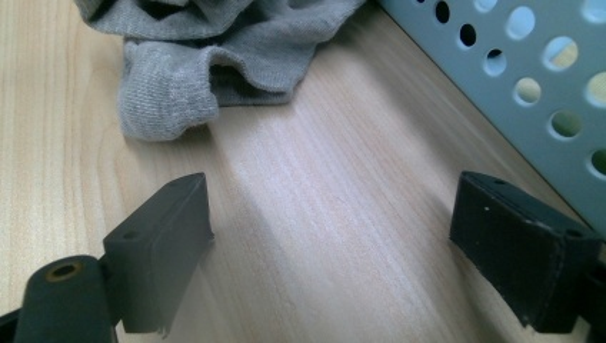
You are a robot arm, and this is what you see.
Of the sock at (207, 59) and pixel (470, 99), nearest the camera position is the sock at (207, 59).
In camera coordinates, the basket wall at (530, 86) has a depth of 4.1 inches.
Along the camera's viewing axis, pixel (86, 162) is 4.6 inches out.
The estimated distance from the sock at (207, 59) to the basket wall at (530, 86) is 4.3 inches.
